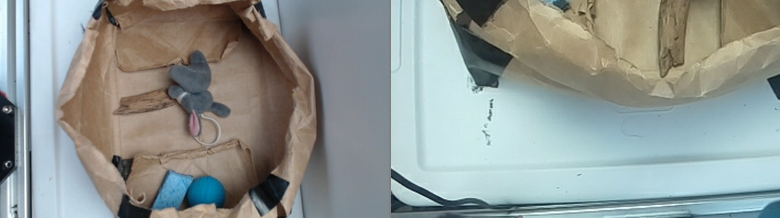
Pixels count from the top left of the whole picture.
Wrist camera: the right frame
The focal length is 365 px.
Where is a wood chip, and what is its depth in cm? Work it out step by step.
Position in the image: (672, 26)
Edge pixels: (658, 33), (686, 35)
Apparent size = √((686 - 658)² + (35 - 33)²) = 28 px
True size ≈ 2.2 cm
Distance from the camera = focal length · true size / apparent size = 365 · 2.2 / 28 = 28.7 cm
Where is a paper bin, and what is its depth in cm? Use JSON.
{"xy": [632, 77], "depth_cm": 17.1}
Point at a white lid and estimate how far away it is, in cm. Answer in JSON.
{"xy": [632, 135], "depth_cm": 27.6}
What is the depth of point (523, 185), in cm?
27.5
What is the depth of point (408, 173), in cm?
27.8
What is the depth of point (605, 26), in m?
0.283
